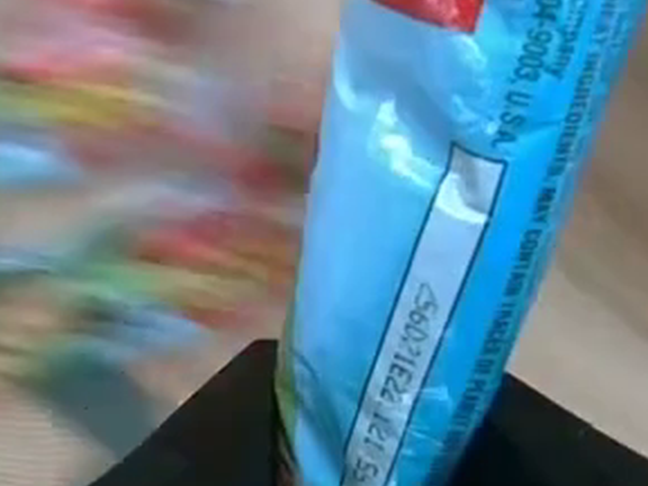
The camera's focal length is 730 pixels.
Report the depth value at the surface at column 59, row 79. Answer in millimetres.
Estimated at 165 millimeters.

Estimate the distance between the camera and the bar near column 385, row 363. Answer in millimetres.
I'd estimate 75 millimeters.

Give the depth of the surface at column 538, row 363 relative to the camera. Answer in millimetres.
Looks like 147 millimeters.

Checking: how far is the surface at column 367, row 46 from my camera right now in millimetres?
Somewhere near 68 millimeters.

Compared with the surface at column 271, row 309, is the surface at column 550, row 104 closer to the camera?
Yes

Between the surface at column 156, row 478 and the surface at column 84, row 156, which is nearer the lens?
The surface at column 156, row 478 is closest.

